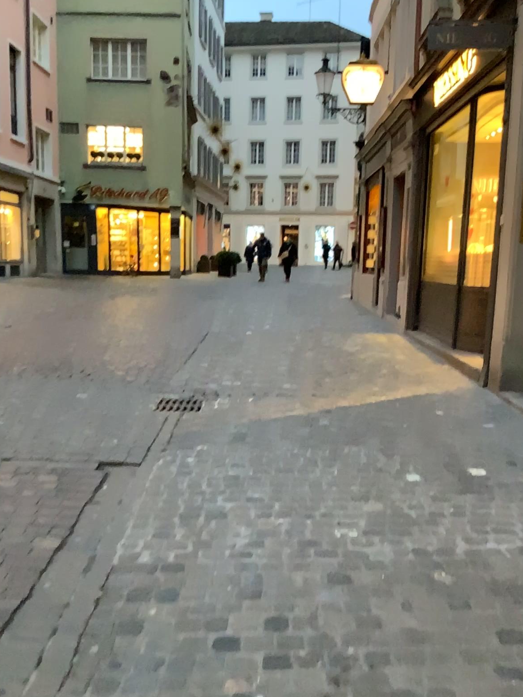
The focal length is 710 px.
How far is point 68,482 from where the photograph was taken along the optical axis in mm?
3545

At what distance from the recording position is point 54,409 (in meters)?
4.60

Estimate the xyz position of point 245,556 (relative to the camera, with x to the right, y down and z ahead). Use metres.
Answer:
(-0.07, 0.82, 2.80)

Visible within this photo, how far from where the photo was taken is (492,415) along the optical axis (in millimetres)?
4773

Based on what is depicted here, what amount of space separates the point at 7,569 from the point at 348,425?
97.3 inches

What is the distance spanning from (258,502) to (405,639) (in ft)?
4.14

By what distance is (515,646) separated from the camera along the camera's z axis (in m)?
2.18

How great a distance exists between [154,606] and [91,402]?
8.31 ft

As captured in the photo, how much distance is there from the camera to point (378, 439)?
436 cm

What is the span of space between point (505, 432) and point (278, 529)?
2.04 m

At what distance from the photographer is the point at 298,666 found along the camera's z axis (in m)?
2.08

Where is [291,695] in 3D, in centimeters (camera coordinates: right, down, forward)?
(8, 96, 194)

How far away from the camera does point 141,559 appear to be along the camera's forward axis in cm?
275

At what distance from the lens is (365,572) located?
2.67m

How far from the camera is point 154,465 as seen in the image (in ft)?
12.6

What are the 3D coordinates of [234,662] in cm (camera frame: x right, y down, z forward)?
(-8, 94, 209)
